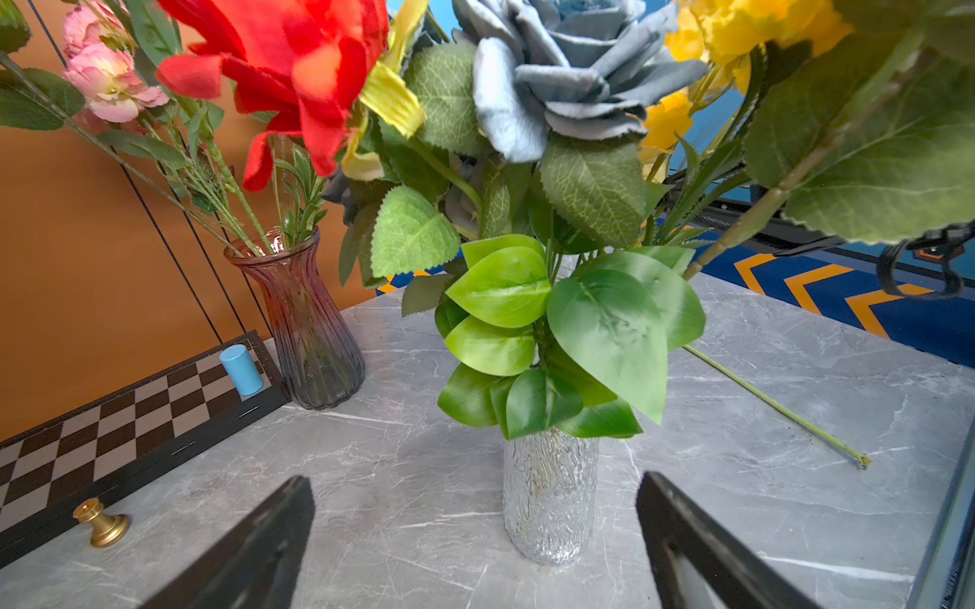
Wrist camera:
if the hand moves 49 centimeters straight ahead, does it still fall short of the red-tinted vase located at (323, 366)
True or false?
False.
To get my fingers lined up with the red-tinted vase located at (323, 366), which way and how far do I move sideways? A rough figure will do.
Left by 0.20 meters.
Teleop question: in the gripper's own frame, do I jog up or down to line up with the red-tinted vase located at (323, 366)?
Down.
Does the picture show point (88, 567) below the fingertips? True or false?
True.
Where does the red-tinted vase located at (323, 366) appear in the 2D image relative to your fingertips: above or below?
Above.
